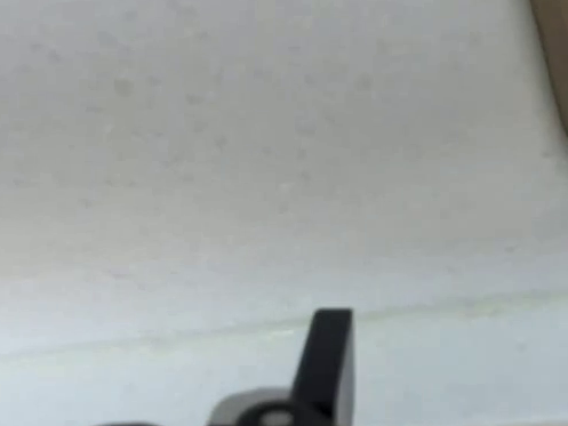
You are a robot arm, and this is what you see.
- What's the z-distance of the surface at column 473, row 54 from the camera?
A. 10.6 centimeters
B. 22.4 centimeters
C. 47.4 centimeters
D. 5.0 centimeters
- B
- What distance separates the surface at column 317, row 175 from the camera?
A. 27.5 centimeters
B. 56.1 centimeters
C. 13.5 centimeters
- A
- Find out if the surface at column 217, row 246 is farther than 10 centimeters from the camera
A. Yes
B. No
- A
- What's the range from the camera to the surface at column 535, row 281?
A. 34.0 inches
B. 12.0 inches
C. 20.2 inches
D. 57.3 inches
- B
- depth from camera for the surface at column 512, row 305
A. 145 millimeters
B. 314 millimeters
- B
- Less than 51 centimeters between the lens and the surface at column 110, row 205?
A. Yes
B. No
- A
